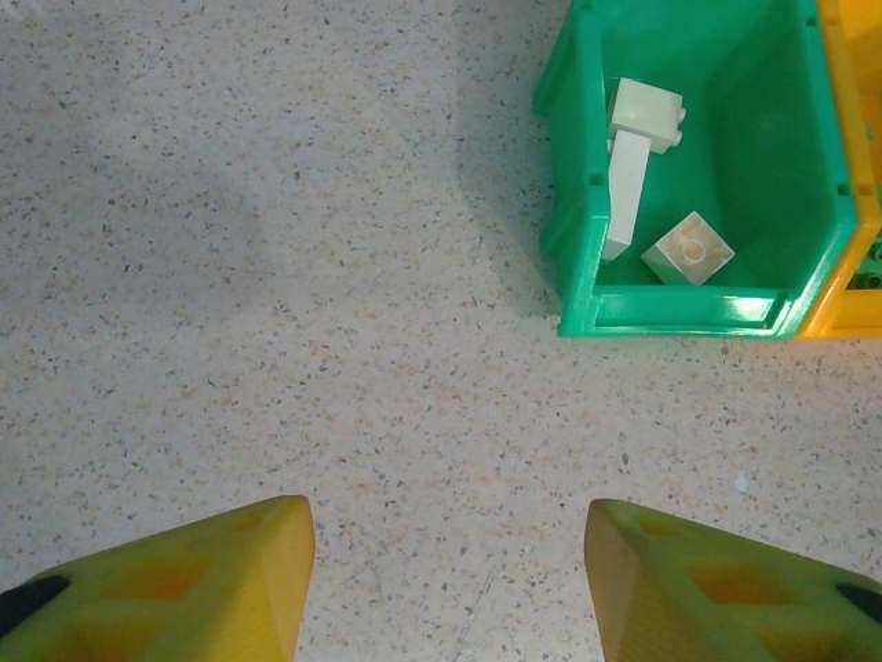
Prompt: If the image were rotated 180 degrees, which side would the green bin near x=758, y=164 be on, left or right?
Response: Left.

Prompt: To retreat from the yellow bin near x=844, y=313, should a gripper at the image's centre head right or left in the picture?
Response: Left.

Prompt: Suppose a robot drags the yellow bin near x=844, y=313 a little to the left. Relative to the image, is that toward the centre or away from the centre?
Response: Toward the centre.

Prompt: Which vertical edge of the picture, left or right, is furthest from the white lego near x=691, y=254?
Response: Left.

